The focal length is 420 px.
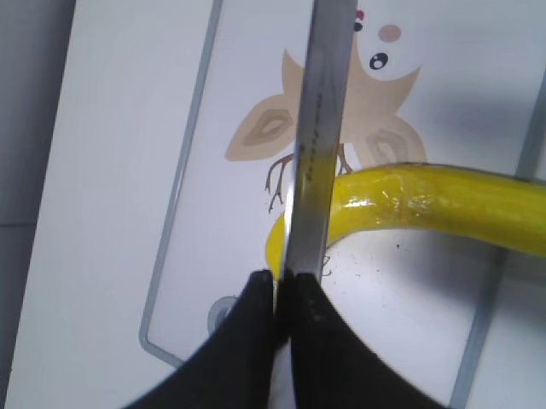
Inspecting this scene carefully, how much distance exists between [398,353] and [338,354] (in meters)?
0.203

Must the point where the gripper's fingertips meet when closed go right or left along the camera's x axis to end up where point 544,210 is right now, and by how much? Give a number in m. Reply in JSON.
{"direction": "right", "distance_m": 0.126}

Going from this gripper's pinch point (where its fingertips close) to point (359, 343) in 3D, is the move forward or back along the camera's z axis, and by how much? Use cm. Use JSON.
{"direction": "back", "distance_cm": 3.8}

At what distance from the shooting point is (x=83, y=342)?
37.2 cm

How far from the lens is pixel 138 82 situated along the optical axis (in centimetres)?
35.3

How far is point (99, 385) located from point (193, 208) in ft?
0.593

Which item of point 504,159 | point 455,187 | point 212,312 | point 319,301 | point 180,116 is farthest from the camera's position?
point 180,116

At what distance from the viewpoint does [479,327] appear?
23.9 cm

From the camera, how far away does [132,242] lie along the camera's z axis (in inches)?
13.83

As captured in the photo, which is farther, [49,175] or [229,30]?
[49,175]

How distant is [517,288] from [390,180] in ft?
0.311

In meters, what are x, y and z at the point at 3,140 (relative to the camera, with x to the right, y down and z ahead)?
(-0.242, -0.045, 0.382)

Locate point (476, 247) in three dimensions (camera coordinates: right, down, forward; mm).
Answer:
(116, 33, 241)

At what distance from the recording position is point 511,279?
0.238 m

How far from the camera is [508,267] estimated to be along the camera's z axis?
9.38 inches

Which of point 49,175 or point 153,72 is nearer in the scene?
point 153,72

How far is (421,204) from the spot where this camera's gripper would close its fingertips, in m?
0.129

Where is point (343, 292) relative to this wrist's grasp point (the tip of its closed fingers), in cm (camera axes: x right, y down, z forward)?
(4.3, 3.1, 15.1)

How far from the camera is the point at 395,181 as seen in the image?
0.227 m

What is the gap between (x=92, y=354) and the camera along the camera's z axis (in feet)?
1.204

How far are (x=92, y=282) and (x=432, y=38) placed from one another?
0.327m

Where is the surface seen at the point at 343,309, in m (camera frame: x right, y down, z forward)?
(0.045, 0.077, 0.271)

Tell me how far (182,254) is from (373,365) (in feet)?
0.875

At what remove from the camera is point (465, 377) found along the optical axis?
242 millimetres

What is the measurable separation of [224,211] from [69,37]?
0.835ft

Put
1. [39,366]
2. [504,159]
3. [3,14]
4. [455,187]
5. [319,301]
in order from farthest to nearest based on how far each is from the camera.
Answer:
[39,366] → [3,14] → [504,159] → [455,187] → [319,301]

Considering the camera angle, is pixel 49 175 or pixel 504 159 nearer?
pixel 504 159
